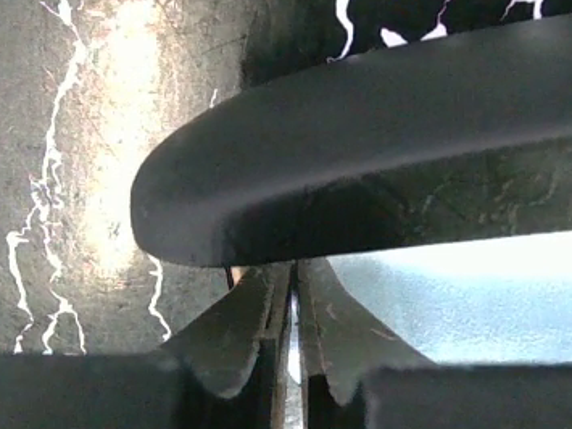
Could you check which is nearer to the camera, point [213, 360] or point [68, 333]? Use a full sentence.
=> Comparing point [213, 360] with point [68, 333], the nearer to the camera is point [213, 360].
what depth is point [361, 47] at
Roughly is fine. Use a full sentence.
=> In this image, the depth of point [361, 47] is roughly 5 in.
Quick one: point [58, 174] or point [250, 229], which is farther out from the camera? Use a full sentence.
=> Of point [250, 229] and point [58, 174], the one sitting further away is point [58, 174].
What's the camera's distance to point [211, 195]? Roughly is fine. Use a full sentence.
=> Measured from the camera, point [211, 195] is 4 in away.
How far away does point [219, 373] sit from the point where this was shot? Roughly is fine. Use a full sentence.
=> From the lens, point [219, 373] is about 3 in away.
